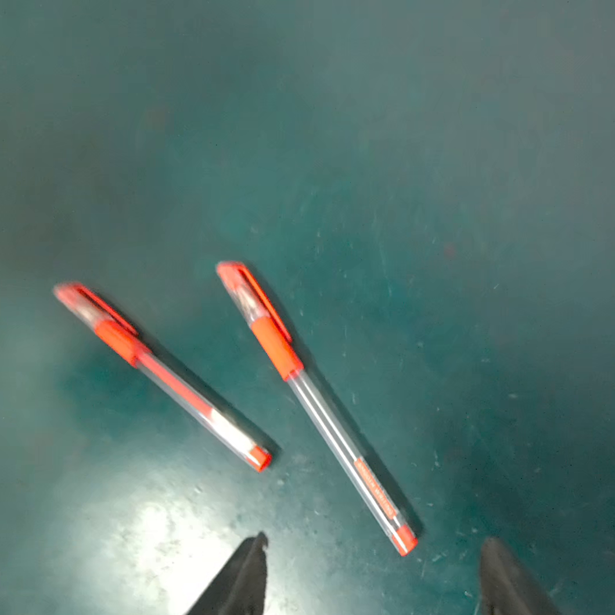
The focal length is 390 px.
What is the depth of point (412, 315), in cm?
18.3
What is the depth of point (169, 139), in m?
0.239
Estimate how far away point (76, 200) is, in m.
0.241
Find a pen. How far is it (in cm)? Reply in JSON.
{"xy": [236, 277], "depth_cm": 19.4}
